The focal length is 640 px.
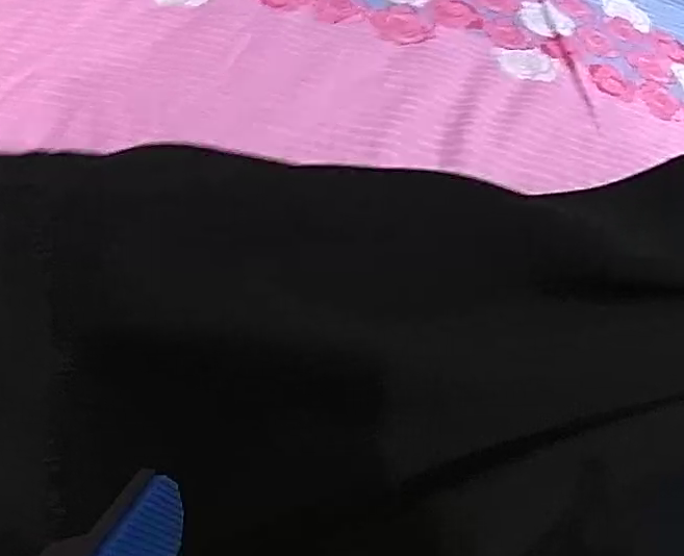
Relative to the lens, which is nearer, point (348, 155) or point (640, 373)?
point (640, 373)

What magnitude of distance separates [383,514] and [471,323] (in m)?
0.07

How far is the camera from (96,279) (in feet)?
0.64

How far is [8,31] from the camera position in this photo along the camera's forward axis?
0.956 ft

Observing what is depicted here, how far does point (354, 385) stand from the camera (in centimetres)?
18.8

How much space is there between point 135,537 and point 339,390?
9.7cm

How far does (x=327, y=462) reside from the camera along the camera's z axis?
17.8cm

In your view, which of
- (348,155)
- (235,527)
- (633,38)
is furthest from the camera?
(633,38)

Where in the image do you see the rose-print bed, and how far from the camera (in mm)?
[329, 65], 299 mm

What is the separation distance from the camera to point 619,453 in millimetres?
179

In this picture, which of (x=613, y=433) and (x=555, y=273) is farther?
(x=555, y=273)

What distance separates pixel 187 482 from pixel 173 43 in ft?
0.71

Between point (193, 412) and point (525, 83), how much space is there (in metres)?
0.23

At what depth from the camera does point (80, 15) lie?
303 millimetres

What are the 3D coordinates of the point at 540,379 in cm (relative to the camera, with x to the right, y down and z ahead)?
(6.3, 3.2, 19.6)

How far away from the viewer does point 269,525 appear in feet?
0.55

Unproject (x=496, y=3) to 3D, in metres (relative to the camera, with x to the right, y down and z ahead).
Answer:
(0.089, -0.166, 0.353)

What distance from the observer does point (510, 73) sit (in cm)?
31.4
